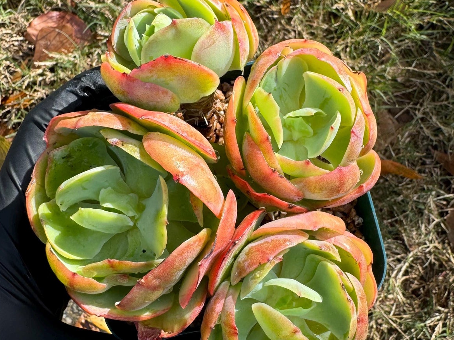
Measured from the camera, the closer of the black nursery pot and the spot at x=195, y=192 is the spot at x=195, y=192.
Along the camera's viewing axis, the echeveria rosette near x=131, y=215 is 23.8 cm out.
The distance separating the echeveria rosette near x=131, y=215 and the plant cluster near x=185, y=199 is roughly 1.7 cm.
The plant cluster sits 24.0 cm from the camera.
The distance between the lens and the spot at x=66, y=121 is 23.2 cm.
